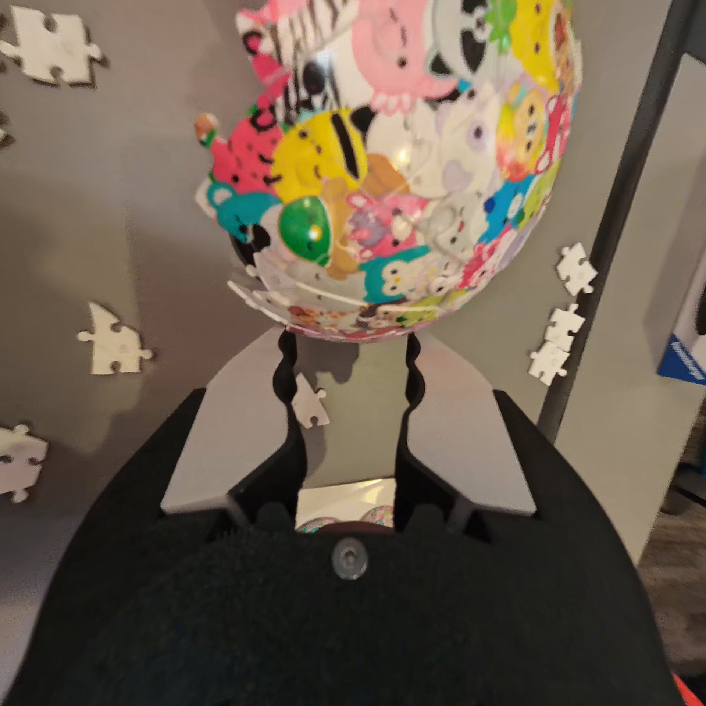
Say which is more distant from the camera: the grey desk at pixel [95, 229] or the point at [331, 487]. The point at [331, 487].
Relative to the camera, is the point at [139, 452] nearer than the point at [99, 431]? Yes.
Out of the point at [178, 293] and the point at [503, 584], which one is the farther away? The point at [178, 293].
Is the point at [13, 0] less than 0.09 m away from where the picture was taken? No.
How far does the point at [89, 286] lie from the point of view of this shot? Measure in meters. 0.163 m.
